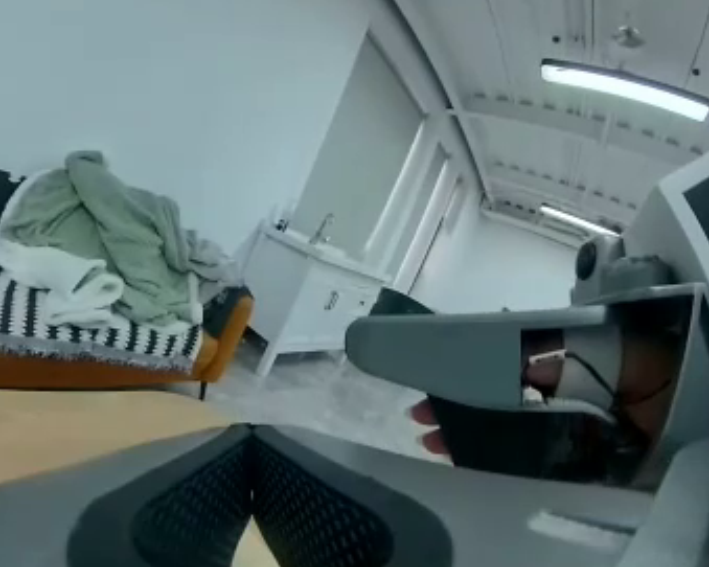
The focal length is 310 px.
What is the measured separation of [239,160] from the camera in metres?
1.50

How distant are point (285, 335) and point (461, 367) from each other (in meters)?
1.64

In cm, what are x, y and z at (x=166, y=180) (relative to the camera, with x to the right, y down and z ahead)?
(-83.0, -47.7, 121.6)

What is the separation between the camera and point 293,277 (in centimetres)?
166.2

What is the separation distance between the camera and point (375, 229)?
3272 mm

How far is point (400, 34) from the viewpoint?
2.21 meters

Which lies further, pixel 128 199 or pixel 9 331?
pixel 128 199

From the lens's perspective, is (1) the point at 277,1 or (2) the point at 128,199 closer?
(2) the point at 128,199

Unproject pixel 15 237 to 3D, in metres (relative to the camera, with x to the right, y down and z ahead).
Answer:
(-1.009, -0.138, 0.597)

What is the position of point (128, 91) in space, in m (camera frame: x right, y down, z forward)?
(-0.850, -0.795, 0.919)

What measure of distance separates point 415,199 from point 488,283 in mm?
2501

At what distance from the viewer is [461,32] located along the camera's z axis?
2.22 metres

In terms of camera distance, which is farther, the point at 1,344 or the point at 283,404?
the point at 283,404

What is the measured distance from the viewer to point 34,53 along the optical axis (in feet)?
1.86

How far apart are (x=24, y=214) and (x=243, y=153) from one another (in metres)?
1.10

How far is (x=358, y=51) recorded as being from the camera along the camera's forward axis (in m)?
1.91

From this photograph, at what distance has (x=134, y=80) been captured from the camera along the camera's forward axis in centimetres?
92.1

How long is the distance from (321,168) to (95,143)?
1528 mm

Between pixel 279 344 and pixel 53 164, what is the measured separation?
138.5 cm

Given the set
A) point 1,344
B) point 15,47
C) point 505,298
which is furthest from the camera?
point 505,298

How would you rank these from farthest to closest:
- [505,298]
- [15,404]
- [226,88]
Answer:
[505,298], [226,88], [15,404]

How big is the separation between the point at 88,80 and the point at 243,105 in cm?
75.8

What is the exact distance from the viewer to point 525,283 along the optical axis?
16.156 ft
